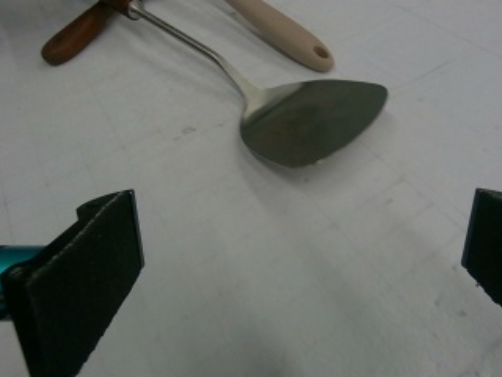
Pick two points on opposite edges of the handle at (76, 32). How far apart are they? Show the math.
True size ≈ 2.1 cm
Endpoints: (70, 24), (87, 45)
Size in pixels = sqrt((87 - 70)^2 + (45 - 24)^2) = 27 px
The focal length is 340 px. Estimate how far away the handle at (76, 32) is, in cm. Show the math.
Depth = focal length * true size / size in pixels = 340 * 2.1 / 27 = 26.4 cm
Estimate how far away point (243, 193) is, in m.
0.18
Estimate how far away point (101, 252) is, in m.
0.07
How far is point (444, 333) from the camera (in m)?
0.14
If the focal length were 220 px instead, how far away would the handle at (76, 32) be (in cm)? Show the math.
Depth = focal length * true size / size in pixels = 220 * 2.1 / 27 = 17.1 cm
